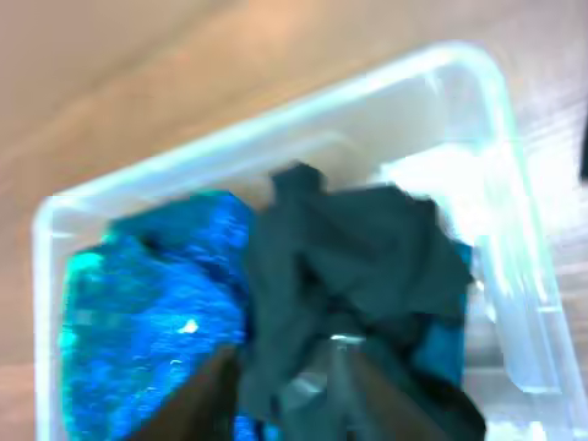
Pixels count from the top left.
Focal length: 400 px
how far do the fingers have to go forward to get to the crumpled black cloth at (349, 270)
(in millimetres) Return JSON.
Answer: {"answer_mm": 127}
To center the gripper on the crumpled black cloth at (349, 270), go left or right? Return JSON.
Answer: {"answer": "right"}
